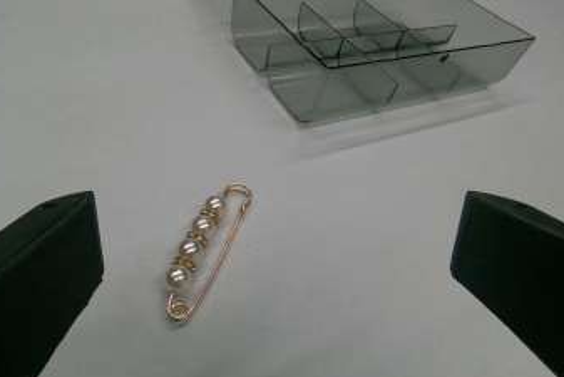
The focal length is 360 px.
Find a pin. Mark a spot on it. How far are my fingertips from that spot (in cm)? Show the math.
Where the fingertips would meet: at (285, 207), depth ≈ 11.2 cm
Pin: at (179, 273), depth ≈ 14.5 cm
Ahead = object depth − fingertip depth = 14.5 − 11.2 = 3.3 cm
Right of the fingertips ≈ -3.9 cm
Down from the fingertips ≈ 2.7 cm
Straight-line distance = √(ahead² + right² + down²) = √(3.3² + (-3.9)² + 2.7²) = 5.8 cm
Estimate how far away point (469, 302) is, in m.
0.165
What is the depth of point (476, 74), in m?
0.260
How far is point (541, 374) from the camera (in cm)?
14.8
